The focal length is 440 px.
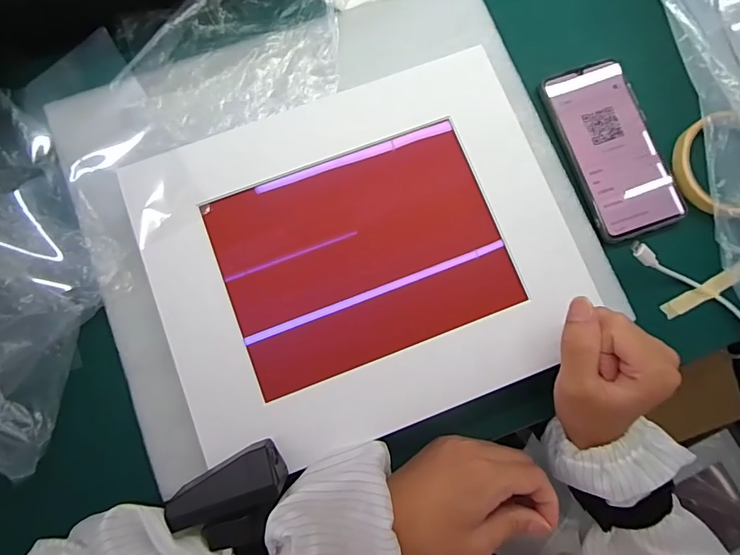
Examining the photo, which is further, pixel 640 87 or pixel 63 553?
pixel 640 87

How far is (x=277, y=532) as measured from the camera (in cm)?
24.3

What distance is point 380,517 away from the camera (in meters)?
0.258

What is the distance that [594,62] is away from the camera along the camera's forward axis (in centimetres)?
37.9

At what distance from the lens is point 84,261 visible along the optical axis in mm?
329

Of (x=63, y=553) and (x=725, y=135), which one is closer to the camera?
(x=63, y=553)

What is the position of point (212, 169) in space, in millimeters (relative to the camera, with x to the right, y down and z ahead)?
(-120, -82, 338)

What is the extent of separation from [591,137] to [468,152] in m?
0.111

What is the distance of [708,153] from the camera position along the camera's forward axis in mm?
354

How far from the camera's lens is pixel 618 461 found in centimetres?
29.0

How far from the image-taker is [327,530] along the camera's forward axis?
0.260 metres

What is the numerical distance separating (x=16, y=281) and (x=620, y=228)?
0.462 m

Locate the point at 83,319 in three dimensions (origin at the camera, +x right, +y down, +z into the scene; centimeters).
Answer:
(-21.1, 3.1, 32.2)

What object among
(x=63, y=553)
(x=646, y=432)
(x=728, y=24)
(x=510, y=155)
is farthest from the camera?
(x=728, y=24)

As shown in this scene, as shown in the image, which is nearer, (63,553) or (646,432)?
(63,553)

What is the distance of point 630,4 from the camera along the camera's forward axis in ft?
1.236

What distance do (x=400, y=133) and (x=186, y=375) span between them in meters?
0.240

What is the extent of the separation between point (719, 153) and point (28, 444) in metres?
0.559

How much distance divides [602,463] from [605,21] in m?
0.353

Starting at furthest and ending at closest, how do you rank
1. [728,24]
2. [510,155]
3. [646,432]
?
[728,24] > [510,155] > [646,432]

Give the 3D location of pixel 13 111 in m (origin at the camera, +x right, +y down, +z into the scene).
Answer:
(-0.276, -0.128, 0.337)

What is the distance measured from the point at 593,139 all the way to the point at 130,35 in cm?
38.9

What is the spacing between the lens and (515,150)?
34.2 centimetres
